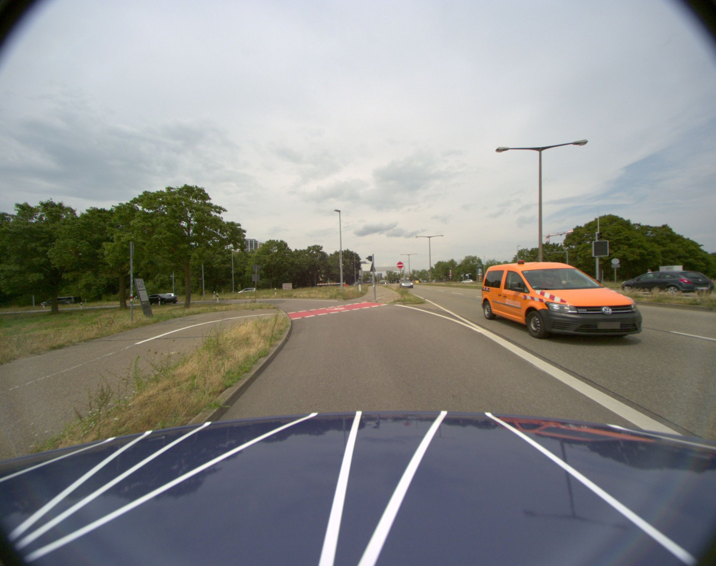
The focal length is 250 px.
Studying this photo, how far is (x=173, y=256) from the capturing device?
21198mm

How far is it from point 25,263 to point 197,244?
2236 cm

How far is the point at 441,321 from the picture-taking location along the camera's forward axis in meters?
9.61

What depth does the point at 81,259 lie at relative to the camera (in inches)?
988

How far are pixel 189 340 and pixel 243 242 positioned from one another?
16.9 metres

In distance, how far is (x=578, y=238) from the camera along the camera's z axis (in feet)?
147

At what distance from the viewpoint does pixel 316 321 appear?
11158 mm

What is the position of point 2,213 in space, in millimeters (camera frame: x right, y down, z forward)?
(-38029, -7663, 26821)

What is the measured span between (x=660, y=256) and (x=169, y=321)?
2821 inches

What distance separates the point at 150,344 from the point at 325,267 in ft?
209

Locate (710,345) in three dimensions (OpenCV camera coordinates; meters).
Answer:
(7.27, 1.23, 5.20)

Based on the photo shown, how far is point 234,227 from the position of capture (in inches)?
868

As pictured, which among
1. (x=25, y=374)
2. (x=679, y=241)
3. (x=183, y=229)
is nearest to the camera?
(x=25, y=374)

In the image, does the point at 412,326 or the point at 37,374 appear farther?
the point at 412,326

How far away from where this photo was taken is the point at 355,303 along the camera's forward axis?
1913cm

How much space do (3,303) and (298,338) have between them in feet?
279

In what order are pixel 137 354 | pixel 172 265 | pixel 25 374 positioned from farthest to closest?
1. pixel 172 265
2. pixel 137 354
3. pixel 25 374

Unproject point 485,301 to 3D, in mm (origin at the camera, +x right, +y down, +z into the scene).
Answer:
(4121, 504, 8195)

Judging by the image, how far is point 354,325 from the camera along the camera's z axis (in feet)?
32.0

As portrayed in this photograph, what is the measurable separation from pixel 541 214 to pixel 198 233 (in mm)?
27530

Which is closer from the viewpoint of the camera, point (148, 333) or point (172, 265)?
point (148, 333)

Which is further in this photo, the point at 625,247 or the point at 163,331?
the point at 625,247

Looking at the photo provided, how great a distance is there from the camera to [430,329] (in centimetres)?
838
